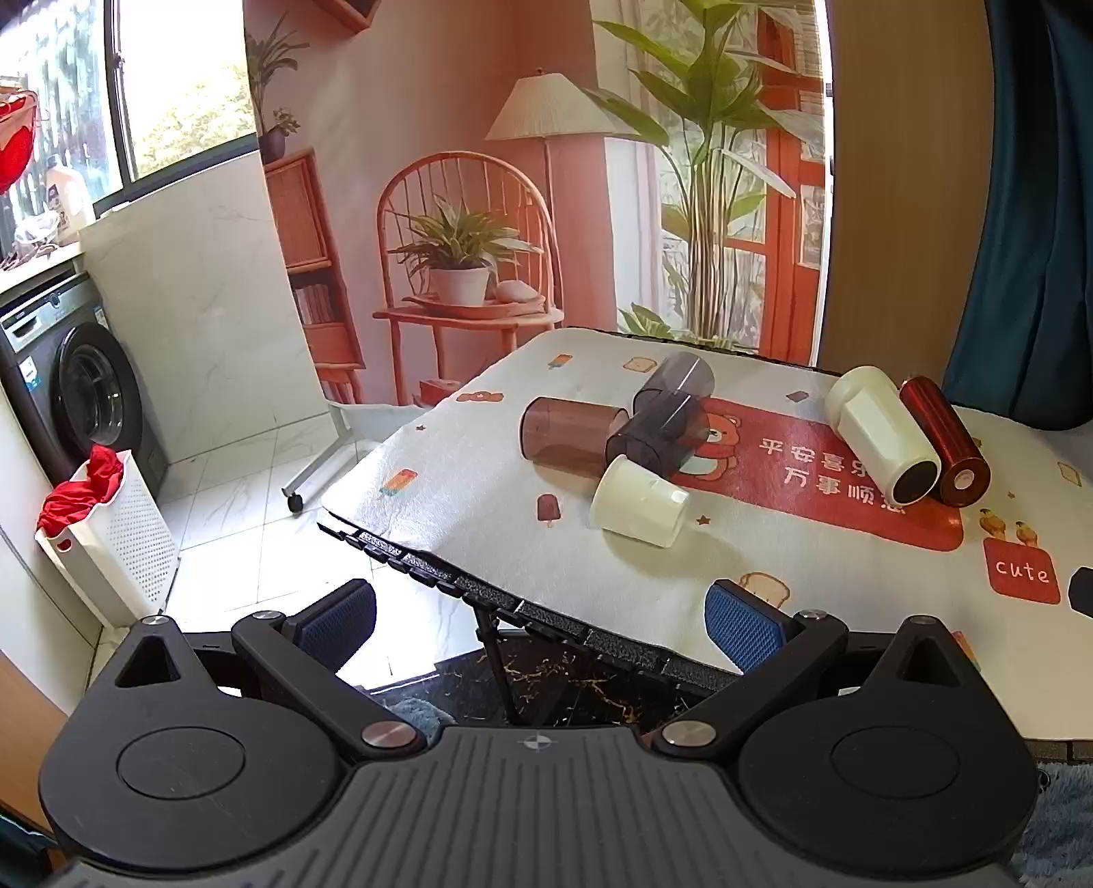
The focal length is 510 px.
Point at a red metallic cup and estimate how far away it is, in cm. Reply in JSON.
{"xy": [947, 441], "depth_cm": 40.5}
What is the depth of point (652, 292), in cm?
90.2
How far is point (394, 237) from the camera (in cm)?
100.1
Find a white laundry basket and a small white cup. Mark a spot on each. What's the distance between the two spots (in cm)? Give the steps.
White laundry basket: pixel (113, 540), depth: about 86.3 cm
Small white cup: pixel (639, 503), depth: about 39.3 cm
Difference across the image: about 107.3 cm
Depth difference = 86.3 - 39.3 = 47.0 cm
Distance = sqrt(difference across the image^2 + depth difference^2) = sqrt(107.3^2 + 47.0^2) = 117.1 cm
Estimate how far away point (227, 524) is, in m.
1.283
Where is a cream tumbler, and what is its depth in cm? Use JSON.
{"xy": [878, 434], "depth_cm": 41.4}
